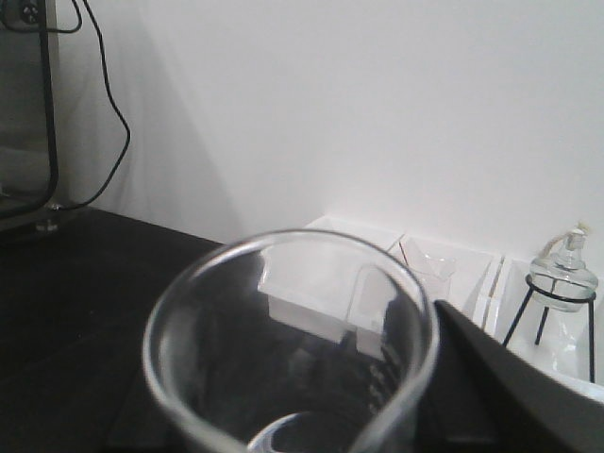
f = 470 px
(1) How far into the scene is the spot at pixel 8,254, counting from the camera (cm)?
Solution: About 88.6 cm.
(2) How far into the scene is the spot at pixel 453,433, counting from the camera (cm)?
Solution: About 7.6 cm.
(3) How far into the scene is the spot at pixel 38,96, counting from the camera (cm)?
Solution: About 93.3 cm.
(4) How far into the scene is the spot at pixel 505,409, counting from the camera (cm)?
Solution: About 7.6 cm.
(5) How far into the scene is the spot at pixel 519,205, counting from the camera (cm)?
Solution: About 71.8 cm.
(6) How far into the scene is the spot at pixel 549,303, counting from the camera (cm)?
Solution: About 59.0 cm.
